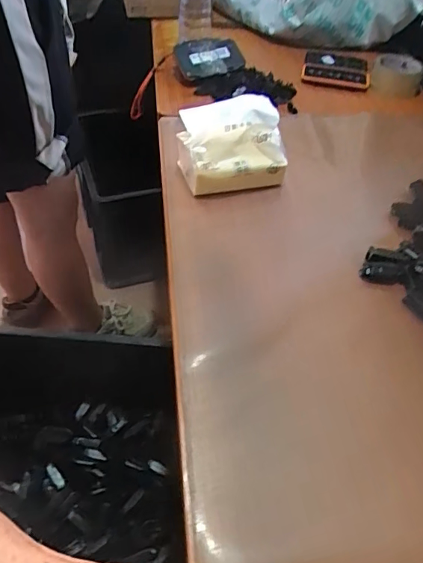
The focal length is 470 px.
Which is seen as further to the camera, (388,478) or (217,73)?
(217,73)

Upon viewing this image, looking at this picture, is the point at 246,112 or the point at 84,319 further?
the point at 84,319

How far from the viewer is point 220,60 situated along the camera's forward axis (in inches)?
36.41

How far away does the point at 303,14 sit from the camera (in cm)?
108.9

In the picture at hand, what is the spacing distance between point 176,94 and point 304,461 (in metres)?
0.71

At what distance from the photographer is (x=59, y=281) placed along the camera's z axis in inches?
40.24

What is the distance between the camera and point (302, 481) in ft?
1.31

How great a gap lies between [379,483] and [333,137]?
0.57m

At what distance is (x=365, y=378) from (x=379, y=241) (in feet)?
0.69

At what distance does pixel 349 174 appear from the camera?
27.84 inches

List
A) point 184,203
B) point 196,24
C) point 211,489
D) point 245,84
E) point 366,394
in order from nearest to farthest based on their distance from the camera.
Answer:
point 211,489 < point 366,394 < point 184,203 < point 245,84 < point 196,24

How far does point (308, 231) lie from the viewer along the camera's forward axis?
2.038 ft

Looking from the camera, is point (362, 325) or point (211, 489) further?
point (362, 325)

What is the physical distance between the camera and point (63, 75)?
2.806 ft

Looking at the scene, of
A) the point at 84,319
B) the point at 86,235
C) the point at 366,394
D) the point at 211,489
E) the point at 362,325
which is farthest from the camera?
the point at 86,235

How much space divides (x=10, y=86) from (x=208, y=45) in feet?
1.50

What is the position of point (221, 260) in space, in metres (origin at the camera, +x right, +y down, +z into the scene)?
(0.012, -0.026, 0.576)

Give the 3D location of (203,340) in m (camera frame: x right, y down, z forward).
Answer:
(-0.008, 0.061, 0.490)

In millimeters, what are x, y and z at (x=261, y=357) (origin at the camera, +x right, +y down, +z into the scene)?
(51, 78, 480)

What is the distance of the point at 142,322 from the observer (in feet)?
4.01

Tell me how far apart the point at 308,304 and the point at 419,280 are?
0.14 metres

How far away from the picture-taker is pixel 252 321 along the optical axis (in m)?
0.50

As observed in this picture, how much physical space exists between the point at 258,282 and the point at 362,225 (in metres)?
0.18
